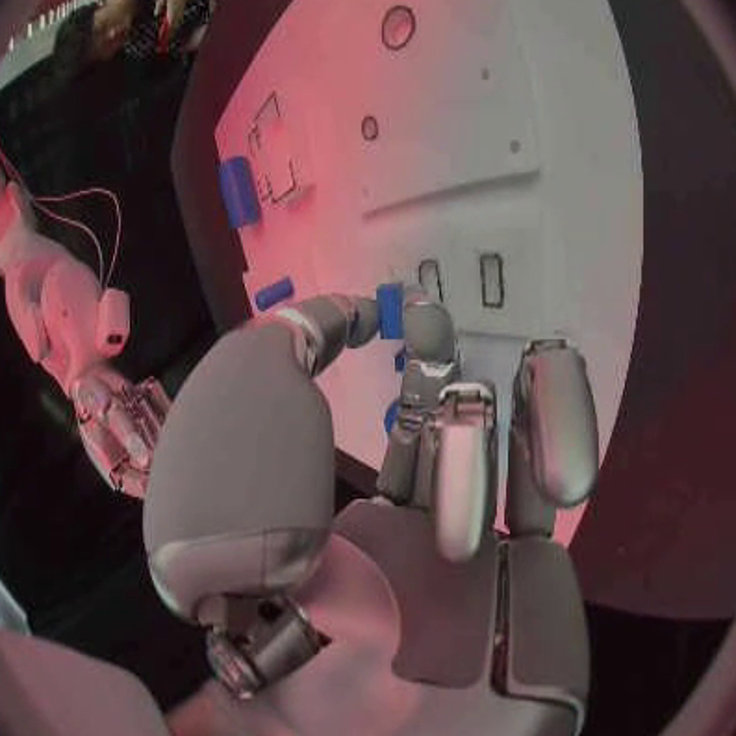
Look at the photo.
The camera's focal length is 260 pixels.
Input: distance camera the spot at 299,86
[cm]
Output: The camera is 14.3 cm from the spot at 299,86.
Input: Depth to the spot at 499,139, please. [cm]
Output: Approximately 9.0 cm.
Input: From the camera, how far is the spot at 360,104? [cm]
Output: It's about 12.4 cm away.
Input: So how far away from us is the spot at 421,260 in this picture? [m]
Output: Maybe 0.148 m.
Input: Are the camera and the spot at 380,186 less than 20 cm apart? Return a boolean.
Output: True
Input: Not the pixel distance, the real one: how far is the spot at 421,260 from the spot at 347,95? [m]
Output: I'd say 0.100 m.
